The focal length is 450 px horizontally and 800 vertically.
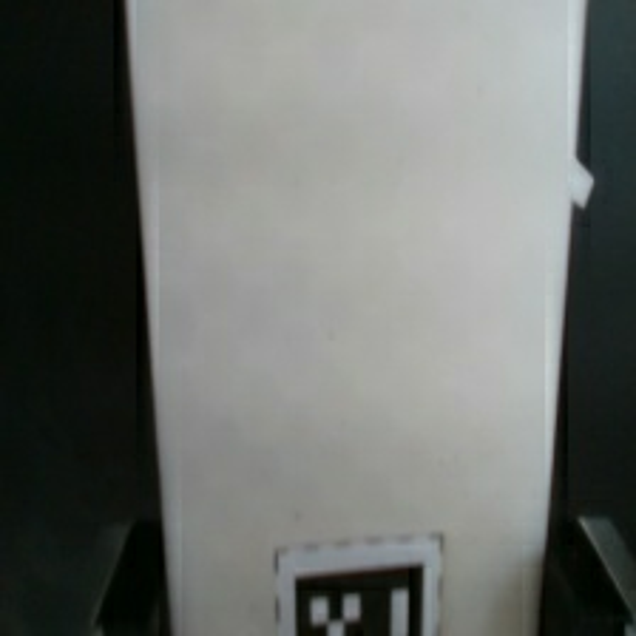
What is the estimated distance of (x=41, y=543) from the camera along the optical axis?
0.243 metres

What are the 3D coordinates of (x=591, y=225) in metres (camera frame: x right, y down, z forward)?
(0.145, -0.026, 0.243)

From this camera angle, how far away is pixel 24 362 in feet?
0.744

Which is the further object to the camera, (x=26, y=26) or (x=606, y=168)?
(x=606, y=168)

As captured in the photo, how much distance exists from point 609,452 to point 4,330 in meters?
0.332

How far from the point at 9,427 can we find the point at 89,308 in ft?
0.184

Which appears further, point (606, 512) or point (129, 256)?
point (606, 512)

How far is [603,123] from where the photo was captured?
23.5 cm

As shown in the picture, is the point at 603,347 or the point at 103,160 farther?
the point at 603,347

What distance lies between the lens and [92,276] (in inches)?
8.81

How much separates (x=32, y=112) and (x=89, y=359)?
7.1 centimetres

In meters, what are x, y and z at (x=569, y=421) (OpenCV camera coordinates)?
(0.142, 0.035, 0.259)

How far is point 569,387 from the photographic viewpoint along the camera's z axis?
0.256 meters

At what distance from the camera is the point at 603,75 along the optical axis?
0.758 ft

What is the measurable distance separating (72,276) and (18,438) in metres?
0.058

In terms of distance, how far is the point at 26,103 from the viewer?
20.8cm

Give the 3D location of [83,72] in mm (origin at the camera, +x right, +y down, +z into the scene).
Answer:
(-111, -63, 208)

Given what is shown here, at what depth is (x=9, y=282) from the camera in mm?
220

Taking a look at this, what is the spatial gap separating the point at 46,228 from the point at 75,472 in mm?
74

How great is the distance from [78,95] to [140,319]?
0.065 m

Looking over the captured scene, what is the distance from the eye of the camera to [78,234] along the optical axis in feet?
0.721
